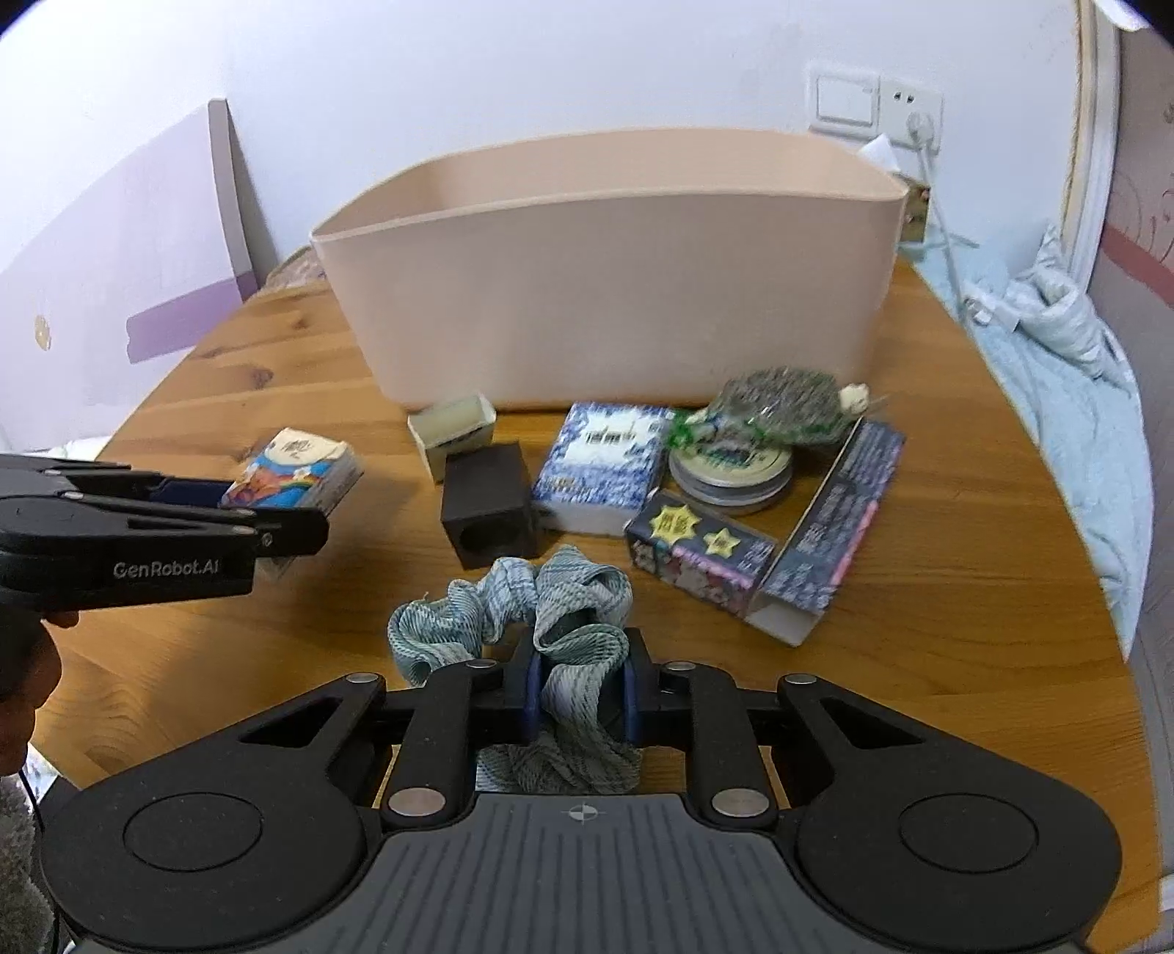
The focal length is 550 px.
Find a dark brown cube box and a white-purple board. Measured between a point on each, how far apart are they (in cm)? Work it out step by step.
Dark brown cube box: at (486, 514), depth ≈ 20.1 cm
White-purple board: at (169, 286), depth ≈ 64.4 cm
Offset in the image plane ≈ 73.8 cm
Depth offset = 64.4 - 20.1 = 44.3 cm
Distance = √(offset in the image plane² + depth offset²) = √(73.8² + 44.3²) = 86.1 cm
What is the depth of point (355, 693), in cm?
8.4
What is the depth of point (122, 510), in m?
0.119
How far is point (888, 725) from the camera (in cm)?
7.2
